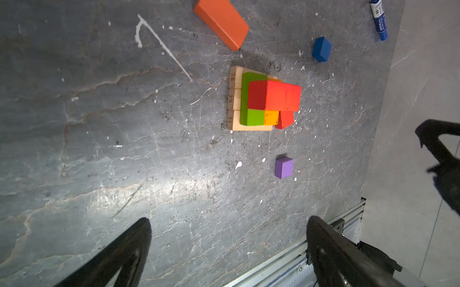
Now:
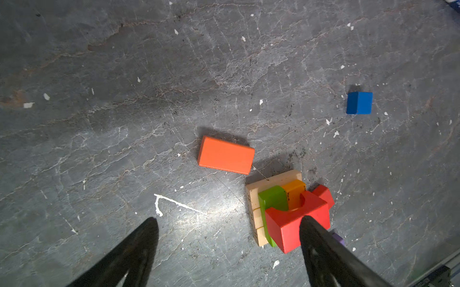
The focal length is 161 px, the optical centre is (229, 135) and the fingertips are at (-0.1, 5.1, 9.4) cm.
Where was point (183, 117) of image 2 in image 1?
out of view
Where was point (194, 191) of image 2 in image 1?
[182, 41]
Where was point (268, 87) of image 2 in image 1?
out of view
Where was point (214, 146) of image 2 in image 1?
out of view
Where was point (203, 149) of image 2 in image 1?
out of view
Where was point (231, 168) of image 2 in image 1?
[226, 31]
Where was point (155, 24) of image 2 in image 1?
out of view
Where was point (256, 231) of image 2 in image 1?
[233, 115]
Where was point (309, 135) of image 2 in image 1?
[286, 54]
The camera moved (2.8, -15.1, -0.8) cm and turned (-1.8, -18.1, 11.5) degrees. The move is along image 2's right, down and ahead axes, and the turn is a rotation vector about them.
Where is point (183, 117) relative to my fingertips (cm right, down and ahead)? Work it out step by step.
Same point in image 1: out of view, so can't triangulate
Estimated depth: about 17.2 cm
Right of the camera = (x - centre x) * depth / focal length = (183 - 229) * 17.2 / 161 = -4.9 cm
Down from the camera = (y - centre y) * depth / focal length = (117 - 135) * 17.2 / 161 = -1.9 cm
Offset = (right, down, depth) - fingertips = (-4.9, -1.9, 17.2) - (-0.1, 5.1, 9.4) = (-4.8, -7.0, 7.8) cm
Between the fingers? no
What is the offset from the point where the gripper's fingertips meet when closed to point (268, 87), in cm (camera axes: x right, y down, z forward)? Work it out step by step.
Same point in image 1: out of view, so can't triangulate
Estimated depth: about 19.8 cm
Right of the camera: about 4.8 cm
Down from the camera: about -5.5 cm
Offset = (right, down, depth) - fingertips = (4.8, -5.5, 19.8) - (-0.1, 5.1, 9.4) = (4.9, -10.6, 10.4) cm
Between the fingers? no
